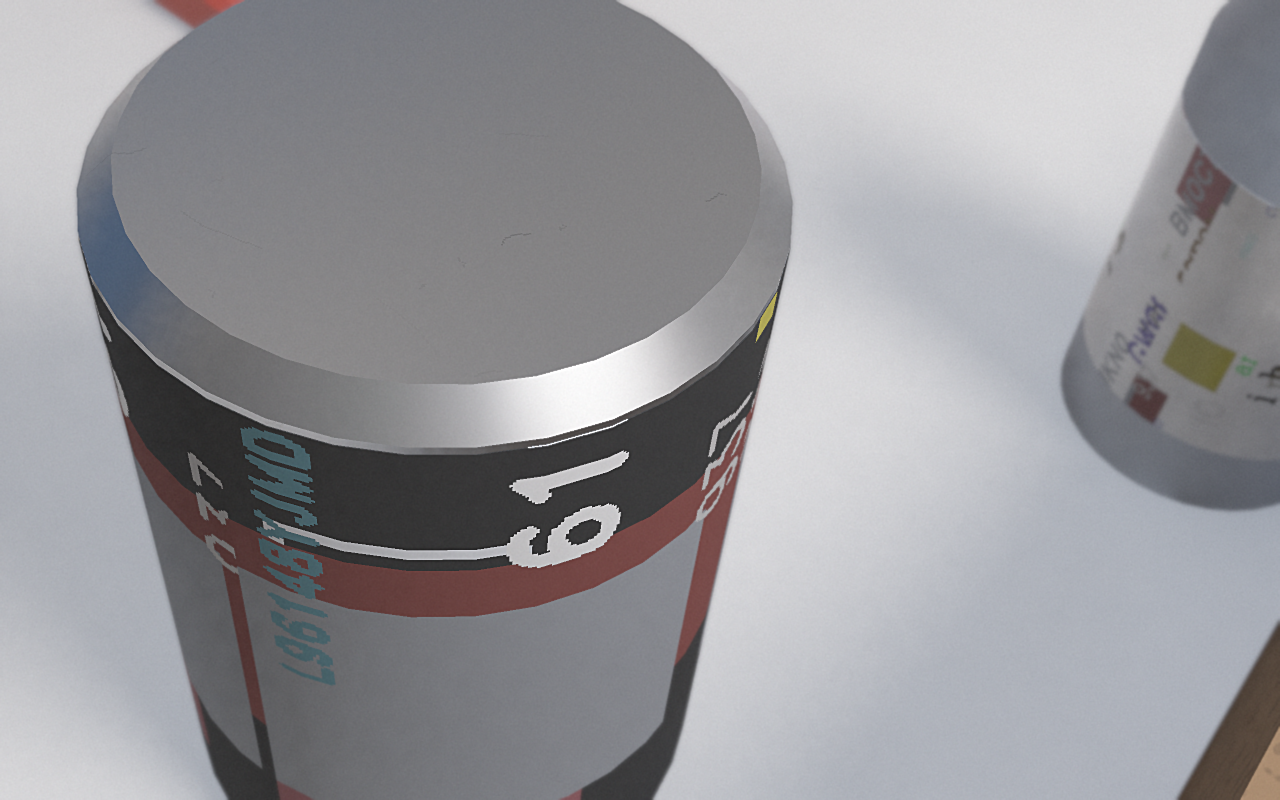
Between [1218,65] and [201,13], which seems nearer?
[1218,65]

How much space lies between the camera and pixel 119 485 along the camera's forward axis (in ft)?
0.859

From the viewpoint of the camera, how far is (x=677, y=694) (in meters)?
0.206

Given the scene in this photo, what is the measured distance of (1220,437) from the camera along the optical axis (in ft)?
0.873

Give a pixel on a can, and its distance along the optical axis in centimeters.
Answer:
(436, 382), 13.8 centimeters

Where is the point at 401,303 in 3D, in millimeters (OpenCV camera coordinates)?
(-22, -9, 144)

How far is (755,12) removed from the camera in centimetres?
36.9

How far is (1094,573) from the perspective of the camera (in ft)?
0.880

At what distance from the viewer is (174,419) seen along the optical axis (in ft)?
0.484

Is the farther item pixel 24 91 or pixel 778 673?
pixel 24 91

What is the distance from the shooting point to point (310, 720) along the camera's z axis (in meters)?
0.179

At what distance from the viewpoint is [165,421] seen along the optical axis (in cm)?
14.9

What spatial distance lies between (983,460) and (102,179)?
178mm

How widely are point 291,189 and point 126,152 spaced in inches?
0.68

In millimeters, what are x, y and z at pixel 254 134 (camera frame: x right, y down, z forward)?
(-39, -27, 157)

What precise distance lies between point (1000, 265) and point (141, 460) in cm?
20.2

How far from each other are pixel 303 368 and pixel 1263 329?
0.559 ft
